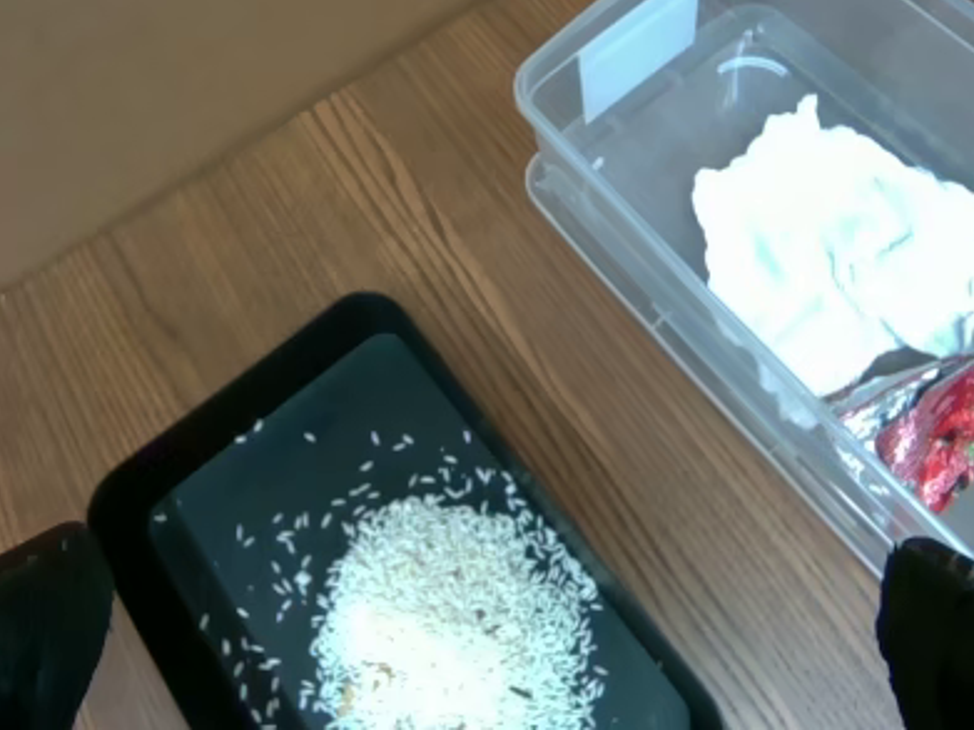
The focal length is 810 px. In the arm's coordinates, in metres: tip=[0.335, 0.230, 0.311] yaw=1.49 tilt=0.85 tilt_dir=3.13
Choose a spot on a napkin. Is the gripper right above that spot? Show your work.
Napkin: pixel (870, 257)
Where the gripper would land: (550, 604)
Offset right in the picture: about 0.166 m
Offset up in the picture: about 0.164 m
Picture right, in the arm's axes = (cos(yaw), sin(yaw)) = (cos(1.49), sin(1.49)) = (0.081, 0.997)
Picture up, in the arm's axes = (-sin(yaw), cos(yaw)) = (-0.997, 0.081)
Move = offset right * picture right + offset up * picture up = 0.166 * (0.081, 0.997) + 0.164 * (-0.997, 0.081) = (-0.150, 0.179) m
Goal = tip + move = (0.335, 0.230) + (-0.150, 0.179) = (0.185, 0.409) m
Distance to move = sqrt((-0.150)^2 + 0.179^2) = 0.234 m
Lined up (within 0.02 m)? 0.234 >= 0.02, so no
